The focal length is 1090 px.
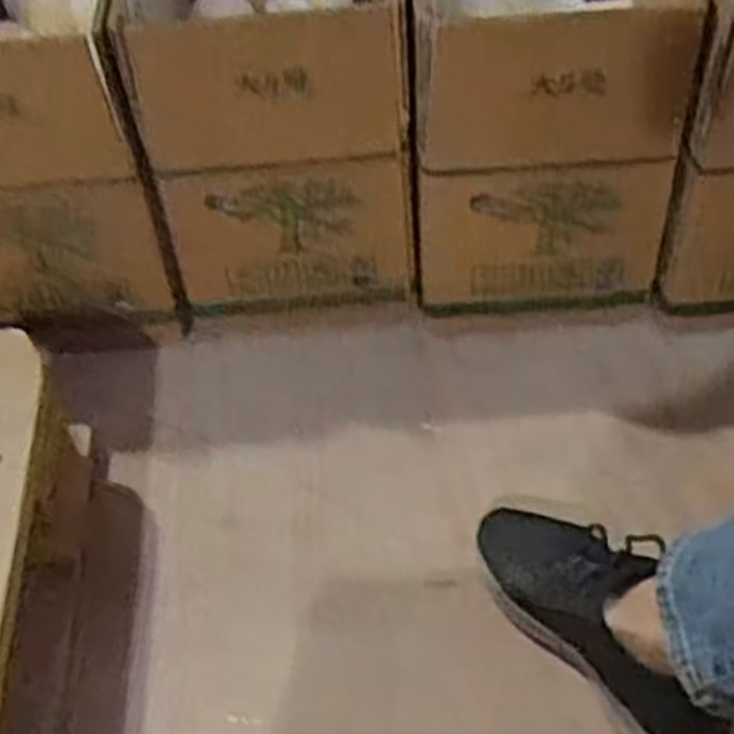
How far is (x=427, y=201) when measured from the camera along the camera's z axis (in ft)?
2.972

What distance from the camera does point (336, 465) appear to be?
0.892m

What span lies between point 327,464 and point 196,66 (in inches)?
12.67

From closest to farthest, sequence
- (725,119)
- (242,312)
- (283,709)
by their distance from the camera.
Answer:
(283,709) → (725,119) → (242,312)

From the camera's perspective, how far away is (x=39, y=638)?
2.413 feet

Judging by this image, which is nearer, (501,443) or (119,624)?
(119,624)

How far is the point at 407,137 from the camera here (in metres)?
0.863

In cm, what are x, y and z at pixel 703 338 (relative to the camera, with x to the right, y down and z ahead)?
(31.0, -2.6, 100.0)

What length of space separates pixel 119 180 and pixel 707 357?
54.7 centimetres

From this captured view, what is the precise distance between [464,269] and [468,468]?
0.604 ft

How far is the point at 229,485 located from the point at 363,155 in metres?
0.283

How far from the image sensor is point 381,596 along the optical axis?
32.24 inches

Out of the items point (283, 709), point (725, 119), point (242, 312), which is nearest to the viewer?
point (283, 709)

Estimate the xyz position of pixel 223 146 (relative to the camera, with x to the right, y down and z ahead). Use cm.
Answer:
(-11.0, -16.9, 85.3)

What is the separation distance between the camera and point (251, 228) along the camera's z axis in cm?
91.8

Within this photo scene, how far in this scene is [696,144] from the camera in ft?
2.811

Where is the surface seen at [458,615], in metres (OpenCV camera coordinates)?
(0.069, 0.187, 0.805)

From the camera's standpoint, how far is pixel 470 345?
1.005m

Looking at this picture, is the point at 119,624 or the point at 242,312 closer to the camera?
the point at 119,624

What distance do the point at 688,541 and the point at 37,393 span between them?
46.4 centimetres

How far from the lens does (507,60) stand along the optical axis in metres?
0.787

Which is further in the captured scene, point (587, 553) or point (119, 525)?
point (119, 525)

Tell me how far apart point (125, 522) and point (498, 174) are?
1.321ft
